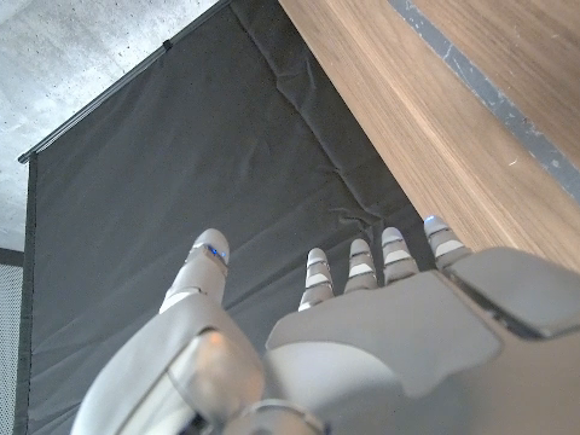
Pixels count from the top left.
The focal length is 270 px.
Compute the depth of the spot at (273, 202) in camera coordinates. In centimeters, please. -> about 50 centimeters
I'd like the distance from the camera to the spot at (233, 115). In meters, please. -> about 0.62 meters
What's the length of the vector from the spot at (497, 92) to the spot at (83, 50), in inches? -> about 39 inches
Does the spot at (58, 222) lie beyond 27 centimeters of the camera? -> yes
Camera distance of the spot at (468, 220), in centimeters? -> about 29 centimeters
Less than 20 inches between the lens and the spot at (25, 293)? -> no
